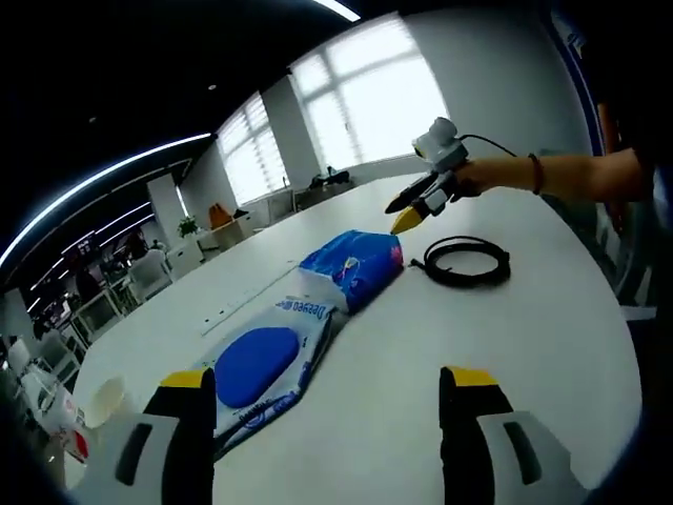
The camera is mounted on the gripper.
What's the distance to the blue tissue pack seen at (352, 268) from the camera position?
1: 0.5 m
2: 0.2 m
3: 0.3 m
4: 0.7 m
3
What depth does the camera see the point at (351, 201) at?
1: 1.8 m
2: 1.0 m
2
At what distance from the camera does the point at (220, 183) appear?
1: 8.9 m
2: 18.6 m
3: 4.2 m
3
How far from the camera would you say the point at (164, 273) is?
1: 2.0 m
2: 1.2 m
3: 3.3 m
1
